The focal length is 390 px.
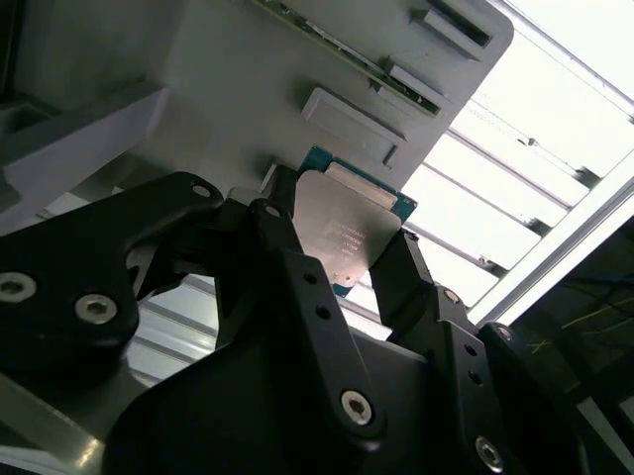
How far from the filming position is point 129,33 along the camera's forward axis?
0.196 meters

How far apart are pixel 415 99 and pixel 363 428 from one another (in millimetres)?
170

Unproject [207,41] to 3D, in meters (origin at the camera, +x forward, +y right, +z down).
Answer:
(0.198, -0.055, -0.099)

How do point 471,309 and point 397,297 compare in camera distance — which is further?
point 471,309

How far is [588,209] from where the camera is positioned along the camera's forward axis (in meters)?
0.246

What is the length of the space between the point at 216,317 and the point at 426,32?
0.773ft

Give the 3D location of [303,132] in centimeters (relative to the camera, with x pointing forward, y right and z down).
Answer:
(21.9, -0.7, -5.8)

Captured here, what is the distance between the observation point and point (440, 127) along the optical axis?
8.52 inches

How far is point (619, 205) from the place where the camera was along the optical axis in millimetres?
244

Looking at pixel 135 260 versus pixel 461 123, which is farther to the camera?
pixel 461 123

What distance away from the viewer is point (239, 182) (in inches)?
9.29

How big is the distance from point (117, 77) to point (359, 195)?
0.156 meters

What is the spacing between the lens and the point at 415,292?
0.126 meters

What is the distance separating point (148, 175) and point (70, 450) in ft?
0.674

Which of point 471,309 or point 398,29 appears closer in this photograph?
point 398,29

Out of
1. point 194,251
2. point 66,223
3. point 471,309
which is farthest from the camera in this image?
point 471,309

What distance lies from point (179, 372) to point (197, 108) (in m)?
0.181

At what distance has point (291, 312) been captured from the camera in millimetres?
75

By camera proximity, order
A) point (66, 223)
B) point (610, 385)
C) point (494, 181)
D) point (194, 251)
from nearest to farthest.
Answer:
point (66, 223)
point (194, 251)
point (494, 181)
point (610, 385)

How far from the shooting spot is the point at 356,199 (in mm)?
139

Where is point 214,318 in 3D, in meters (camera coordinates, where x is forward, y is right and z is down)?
(0.301, -0.078, 0.064)

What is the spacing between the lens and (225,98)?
0.695 feet

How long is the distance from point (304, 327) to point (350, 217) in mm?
76
